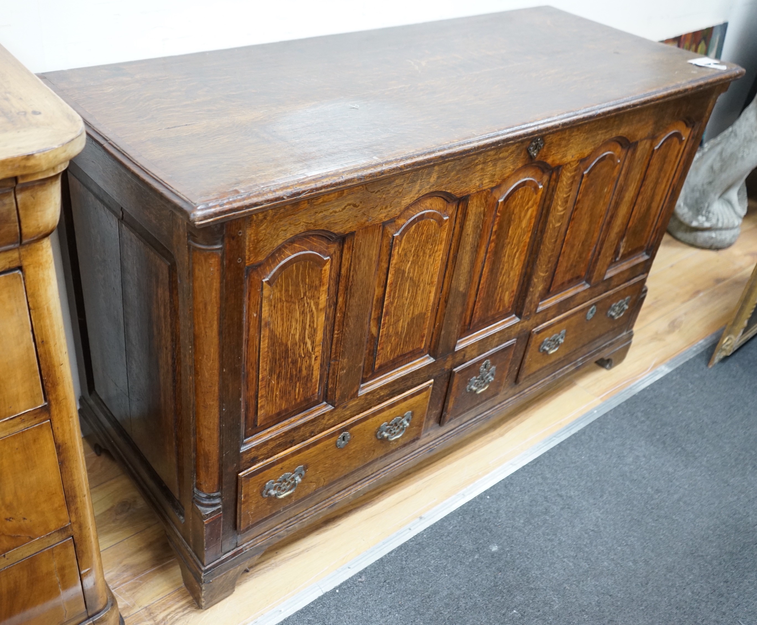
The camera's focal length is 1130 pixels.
Distance, the surface at 201,11 to the chest side panel near 150,351? Just about 0.67 metres.
I'm trying to tell which is farther from the camera, the surface at 4,298 or the hinged chest lid near 362,102. The hinged chest lid near 362,102 is the more distant one.
Depth to the chest side panel near 150,351, please. I'd estimate 1.97 metres.
Depth of the small drawer near 330,455 from the viewer? 2.17 metres, roughly.
Which is nearest the camera out of the surface at 10,169 and the surface at 128,80? It's the surface at 10,169.
What's the range from the camera to the carved front panel near 290,328? It's about 1.91 metres away.
